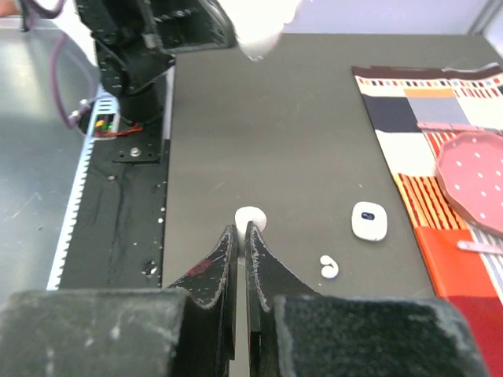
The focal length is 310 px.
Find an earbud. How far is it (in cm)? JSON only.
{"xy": [331, 270], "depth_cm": 37.9}
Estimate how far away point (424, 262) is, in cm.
40.2
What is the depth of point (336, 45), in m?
0.660
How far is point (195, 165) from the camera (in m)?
0.466
